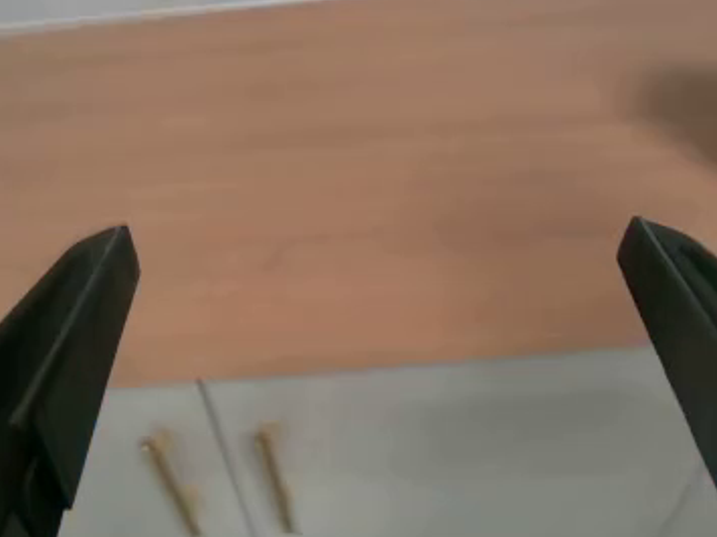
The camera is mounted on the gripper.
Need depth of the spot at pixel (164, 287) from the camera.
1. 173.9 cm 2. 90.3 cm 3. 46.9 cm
3.
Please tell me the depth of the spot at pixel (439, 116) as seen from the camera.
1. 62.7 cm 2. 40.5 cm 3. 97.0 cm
1.
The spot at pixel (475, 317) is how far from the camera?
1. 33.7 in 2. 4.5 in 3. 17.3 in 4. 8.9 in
3.
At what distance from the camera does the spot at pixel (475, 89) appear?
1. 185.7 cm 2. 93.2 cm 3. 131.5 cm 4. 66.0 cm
4.
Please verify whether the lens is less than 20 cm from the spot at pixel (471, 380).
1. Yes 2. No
2.
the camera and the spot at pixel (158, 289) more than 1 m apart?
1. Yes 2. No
2.
